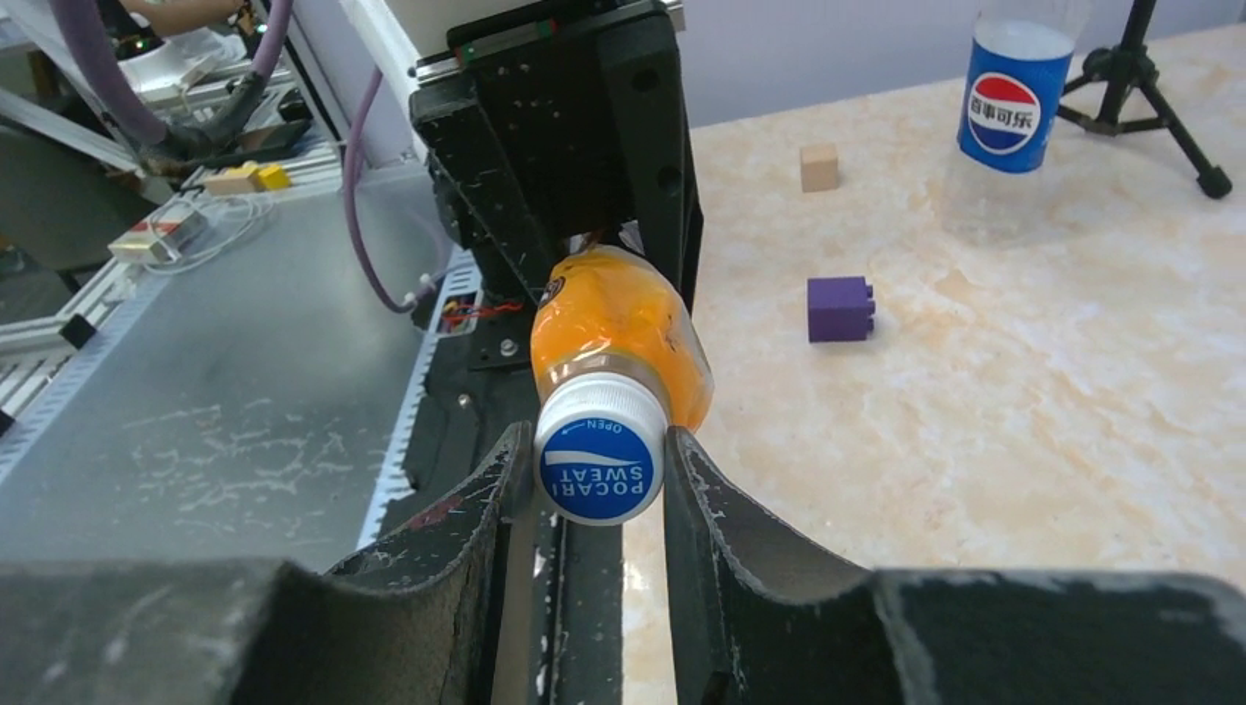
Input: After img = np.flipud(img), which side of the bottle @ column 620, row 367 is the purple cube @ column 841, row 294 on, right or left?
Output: right
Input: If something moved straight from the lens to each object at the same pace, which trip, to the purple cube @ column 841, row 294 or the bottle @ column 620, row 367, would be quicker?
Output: the bottle
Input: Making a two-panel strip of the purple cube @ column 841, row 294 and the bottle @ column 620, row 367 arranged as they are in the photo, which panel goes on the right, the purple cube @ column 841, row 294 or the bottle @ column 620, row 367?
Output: the purple cube
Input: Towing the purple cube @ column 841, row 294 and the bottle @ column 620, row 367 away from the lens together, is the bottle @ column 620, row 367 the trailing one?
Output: yes
